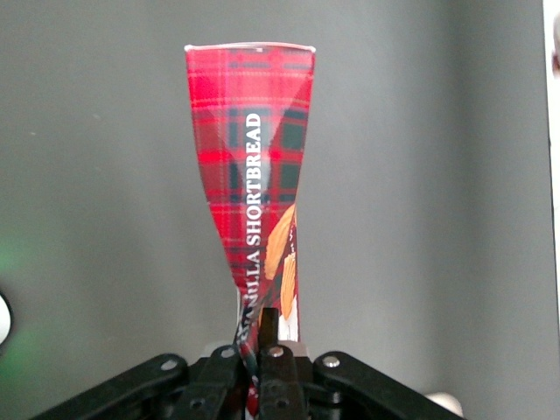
Check whether pixel <86, 35> lies at a greater depth than the red cookie box at <255, 175>. Answer: Yes.
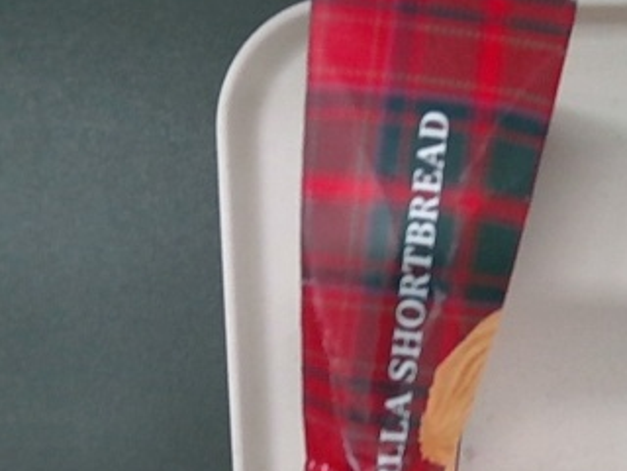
Check whether pixel <165, 367> lies at a greater depth than the red cookie box at <410, 348>. Answer: Yes.
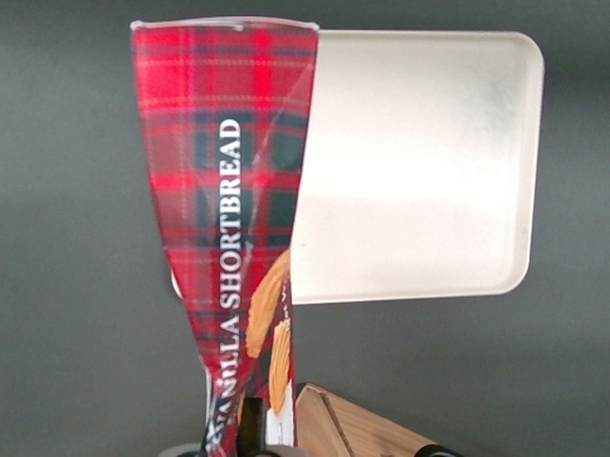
Check whether pixel <11, 227> lies at a greater depth than the carton at <223, 209>. Answer: Yes.
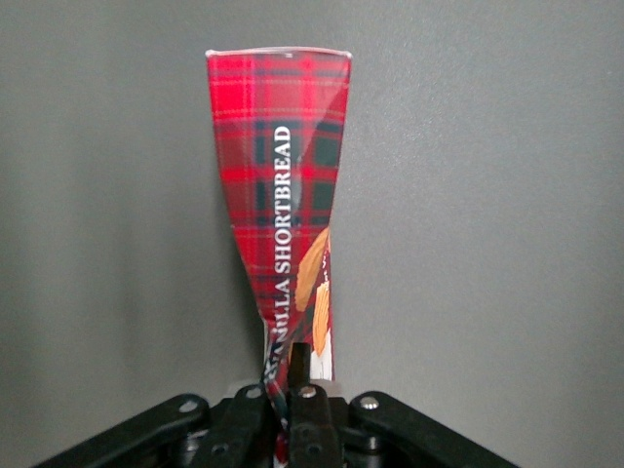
Check whether pixel <303, 22> lies at a greater depth than the red cookie box at <283, 195>. Answer: Yes.
